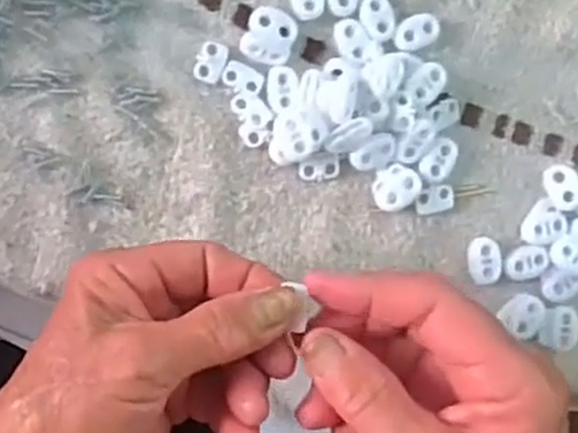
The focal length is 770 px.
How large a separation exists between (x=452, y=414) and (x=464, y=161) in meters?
0.14

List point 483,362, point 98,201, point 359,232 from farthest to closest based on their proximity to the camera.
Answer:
1. point 359,232
2. point 98,201
3. point 483,362

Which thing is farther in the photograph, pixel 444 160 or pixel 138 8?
pixel 444 160

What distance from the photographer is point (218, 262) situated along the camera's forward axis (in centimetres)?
30.0

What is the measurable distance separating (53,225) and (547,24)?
251 mm

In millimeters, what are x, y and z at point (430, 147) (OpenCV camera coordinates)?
(63, -32, 372)

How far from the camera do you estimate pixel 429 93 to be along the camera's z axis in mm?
364

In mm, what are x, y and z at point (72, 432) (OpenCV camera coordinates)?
(-74, 73, 254)

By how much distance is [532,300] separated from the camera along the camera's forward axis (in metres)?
0.39

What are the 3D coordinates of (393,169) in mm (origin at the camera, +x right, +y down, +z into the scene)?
(46, -22, 368)

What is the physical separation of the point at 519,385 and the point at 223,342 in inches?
3.86

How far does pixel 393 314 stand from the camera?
0.28m

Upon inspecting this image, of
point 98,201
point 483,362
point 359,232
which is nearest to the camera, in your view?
point 483,362

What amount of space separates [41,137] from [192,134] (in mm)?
67

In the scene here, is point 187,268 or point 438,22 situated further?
point 438,22

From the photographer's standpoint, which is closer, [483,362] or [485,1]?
[483,362]

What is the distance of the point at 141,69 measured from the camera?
1.105ft

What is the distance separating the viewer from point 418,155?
372 millimetres

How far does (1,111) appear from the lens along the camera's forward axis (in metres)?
0.32

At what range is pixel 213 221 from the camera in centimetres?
34.8

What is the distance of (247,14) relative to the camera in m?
0.35

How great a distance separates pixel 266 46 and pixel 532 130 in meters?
0.14

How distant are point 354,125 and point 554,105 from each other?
0.355 ft
